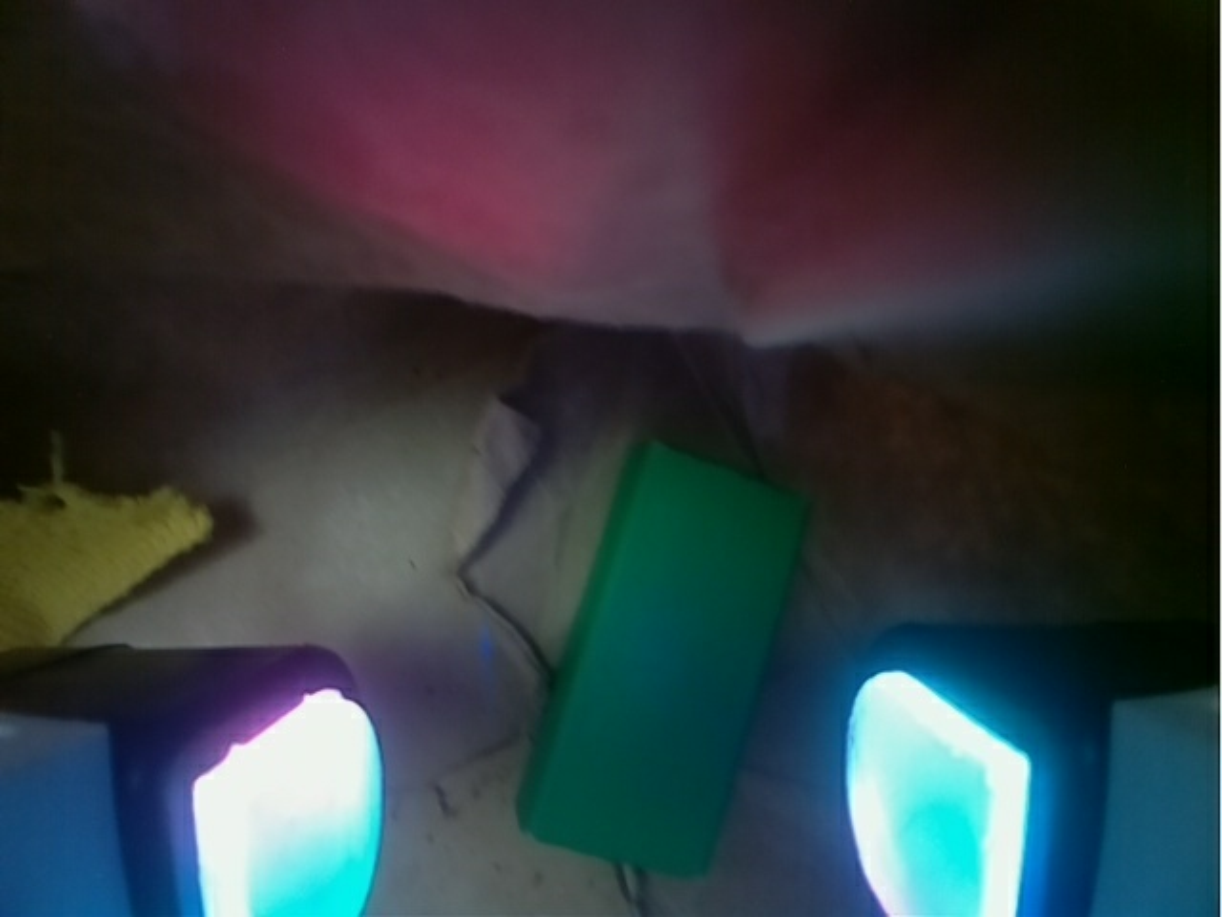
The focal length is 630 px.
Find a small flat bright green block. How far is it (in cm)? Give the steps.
Pixel: (667, 660)
Edge pixels: (605, 859), (725, 468)
Size in pixels = √((725 − 605)² + (859 − 468)²) = 409 px
True size ≈ 6.2 cm
Depth = focal length × true size / size in pixels = 630 × 6.2 / 409 = 9.6 cm
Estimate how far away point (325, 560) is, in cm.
10.8
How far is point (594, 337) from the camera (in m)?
0.115
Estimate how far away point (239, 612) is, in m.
0.105
